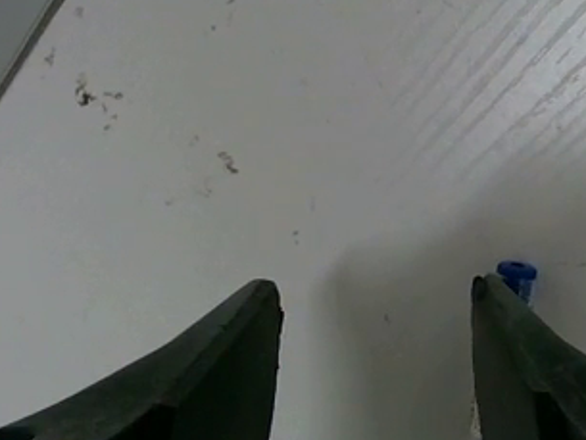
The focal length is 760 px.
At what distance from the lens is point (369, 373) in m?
0.18

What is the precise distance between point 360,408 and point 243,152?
67 mm

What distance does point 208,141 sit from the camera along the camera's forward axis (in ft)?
0.62

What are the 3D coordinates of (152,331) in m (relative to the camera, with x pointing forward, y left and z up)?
(0.207, 0.036, -0.029)

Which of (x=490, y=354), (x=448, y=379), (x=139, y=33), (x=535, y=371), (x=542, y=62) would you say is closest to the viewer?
(x=535, y=371)

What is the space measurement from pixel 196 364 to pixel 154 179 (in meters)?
0.10

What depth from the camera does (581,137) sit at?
146mm

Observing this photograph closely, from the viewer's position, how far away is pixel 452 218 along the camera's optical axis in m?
0.16

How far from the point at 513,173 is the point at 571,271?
24 mm

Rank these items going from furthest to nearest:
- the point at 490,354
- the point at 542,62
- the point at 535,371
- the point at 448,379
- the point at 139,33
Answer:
the point at 139,33, the point at 448,379, the point at 542,62, the point at 490,354, the point at 535,371

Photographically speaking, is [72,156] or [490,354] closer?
[490,354]

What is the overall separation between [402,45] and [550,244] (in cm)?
5.3

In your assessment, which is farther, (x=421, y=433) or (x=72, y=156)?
(x=72, y=156)

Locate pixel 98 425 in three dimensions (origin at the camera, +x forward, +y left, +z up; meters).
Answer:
(0.083, 0.020, -0.021)

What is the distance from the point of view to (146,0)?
0.625 feet

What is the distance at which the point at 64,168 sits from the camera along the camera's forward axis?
21.2cm

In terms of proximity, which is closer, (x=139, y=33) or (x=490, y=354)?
(x=490, y=354)

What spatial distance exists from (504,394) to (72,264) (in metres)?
0.14

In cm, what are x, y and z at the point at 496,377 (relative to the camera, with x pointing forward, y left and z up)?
(11.3, -3.1, -2.4)

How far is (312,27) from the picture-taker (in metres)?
0.17

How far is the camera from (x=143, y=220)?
202 millimetres

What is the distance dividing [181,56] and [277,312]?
71 millimetres

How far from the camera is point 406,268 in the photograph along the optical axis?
0.554ft
